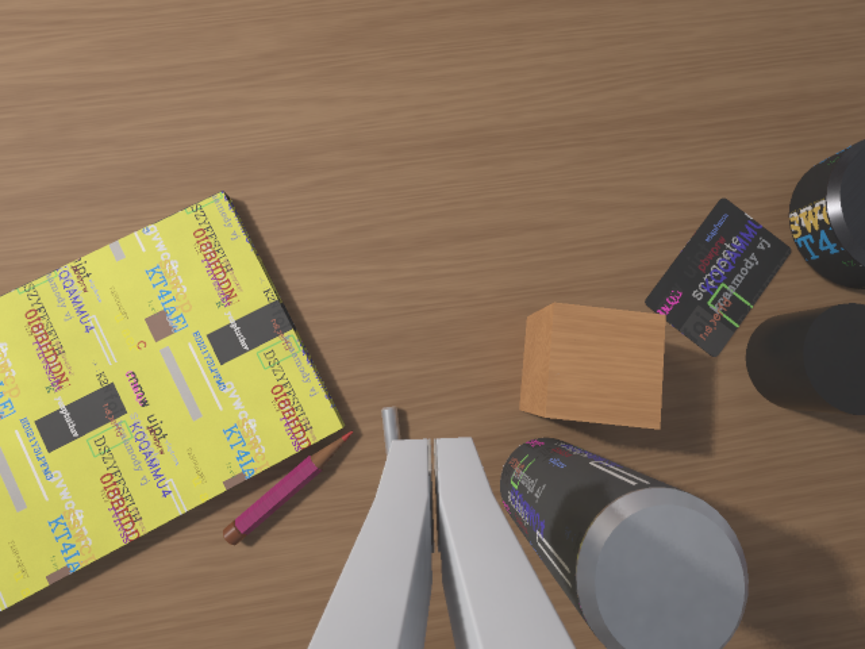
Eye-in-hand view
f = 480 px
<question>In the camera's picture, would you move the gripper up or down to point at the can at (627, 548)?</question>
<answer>down</answer>
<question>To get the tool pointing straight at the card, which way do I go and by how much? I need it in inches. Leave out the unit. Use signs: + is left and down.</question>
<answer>(-6.9, -0.8)</answer>
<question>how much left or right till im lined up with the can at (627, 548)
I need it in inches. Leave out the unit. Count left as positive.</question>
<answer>-2.3</answer>
